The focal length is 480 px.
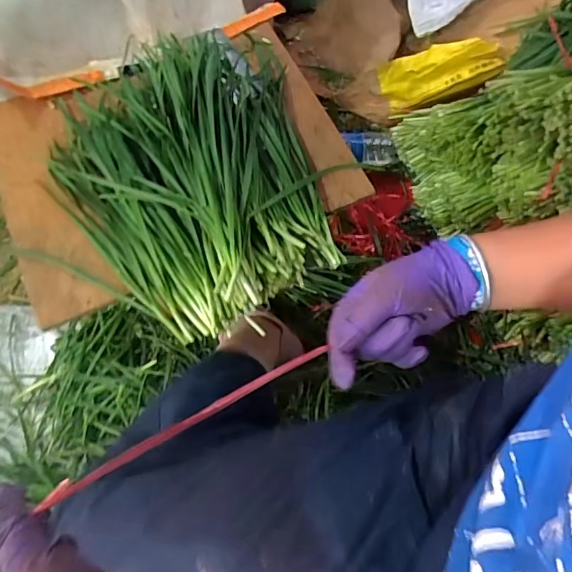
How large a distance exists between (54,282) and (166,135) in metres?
0.229

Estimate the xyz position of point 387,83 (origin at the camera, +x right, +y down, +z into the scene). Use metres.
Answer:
(0.201, -0.402, 0.943)

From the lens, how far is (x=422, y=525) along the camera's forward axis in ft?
1.014

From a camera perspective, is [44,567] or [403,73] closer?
[44,567]

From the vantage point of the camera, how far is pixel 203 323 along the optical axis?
1.842 feet

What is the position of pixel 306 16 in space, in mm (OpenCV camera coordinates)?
(51, -657, 1160)

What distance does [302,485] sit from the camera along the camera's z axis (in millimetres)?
362

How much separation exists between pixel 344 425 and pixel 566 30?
638mm

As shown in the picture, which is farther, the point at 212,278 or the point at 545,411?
the point at 212,278

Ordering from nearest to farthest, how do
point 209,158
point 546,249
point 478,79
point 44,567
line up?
point 44,567
point 546,249
point 209,158
point 478,79

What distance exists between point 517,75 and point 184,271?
0.459m

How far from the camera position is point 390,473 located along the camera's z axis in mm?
341

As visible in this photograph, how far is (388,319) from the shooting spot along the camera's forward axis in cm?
36.5

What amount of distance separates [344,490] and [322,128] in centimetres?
49.3

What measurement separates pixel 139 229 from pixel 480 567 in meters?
0.488

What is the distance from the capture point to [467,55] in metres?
0.854

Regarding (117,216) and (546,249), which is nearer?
(546,249)

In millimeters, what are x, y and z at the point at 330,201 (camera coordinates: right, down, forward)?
(59, -112, 629)

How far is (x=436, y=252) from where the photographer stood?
37.4cm

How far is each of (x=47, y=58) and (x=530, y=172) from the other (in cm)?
72.8

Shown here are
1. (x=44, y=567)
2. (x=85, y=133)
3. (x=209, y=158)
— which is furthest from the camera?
(x=85, y=133)

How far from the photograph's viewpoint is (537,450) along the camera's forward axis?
242 mm

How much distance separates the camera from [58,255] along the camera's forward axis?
1.988 ft
